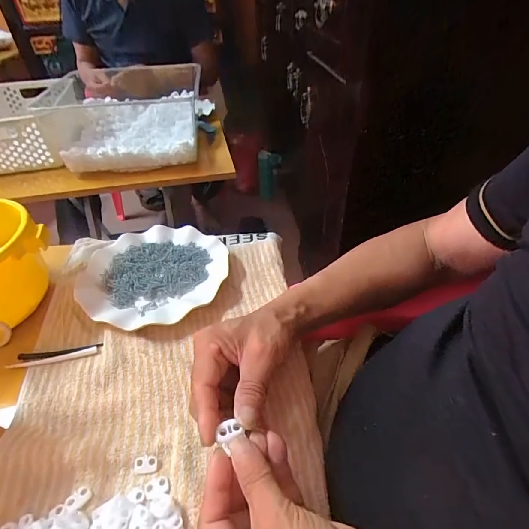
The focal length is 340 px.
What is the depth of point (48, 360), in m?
0.36
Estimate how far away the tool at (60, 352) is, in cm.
37.5
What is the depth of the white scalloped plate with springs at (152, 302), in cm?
44.4
